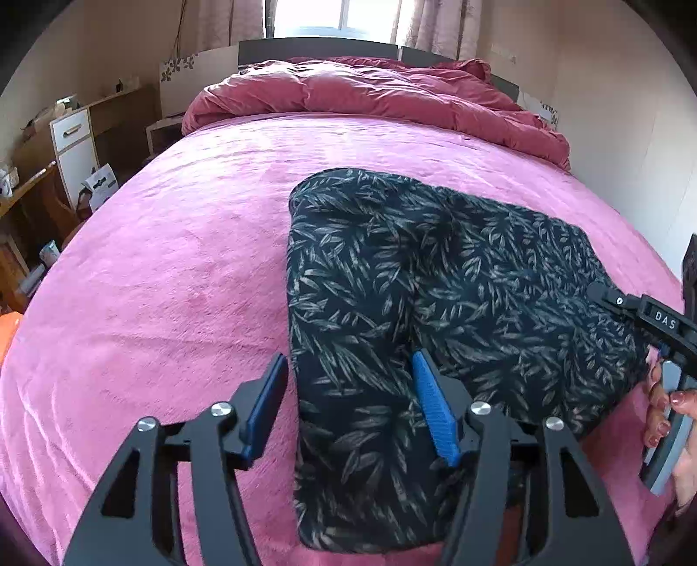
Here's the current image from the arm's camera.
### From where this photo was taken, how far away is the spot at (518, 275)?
0.150 m or so.

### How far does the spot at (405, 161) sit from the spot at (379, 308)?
The distance is about 0.381 m.

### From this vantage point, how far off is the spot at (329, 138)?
Roughly 0.486 m.

